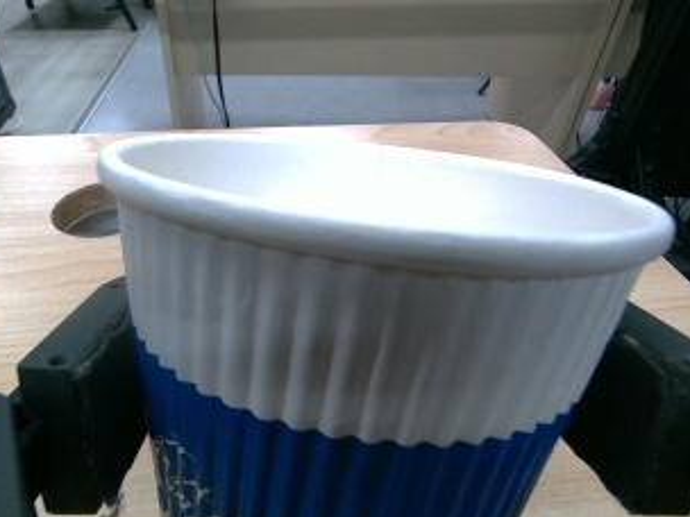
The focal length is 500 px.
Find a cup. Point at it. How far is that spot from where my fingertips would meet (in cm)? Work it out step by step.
Where the fingertips would meet: pixel (344, 300), depth ≈ 11.2 cm
Cup: pixel (382, 289), depth ≈ 4.7 cm
Forward = object depth - fingertip depth = 4.7 - 11.2 = -6.5 cm
Right of the fingertips ≈ -0.1 cm
Down from the fingertips ≈ -0.5 cm
Straight-line distance = √(forward² + right² + down²) = √((-6.5)² + (-0.1)² + (-0.5)²) = 6.5 cm
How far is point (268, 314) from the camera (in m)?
0.050
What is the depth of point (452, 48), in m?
1.330
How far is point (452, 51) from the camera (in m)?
1.333
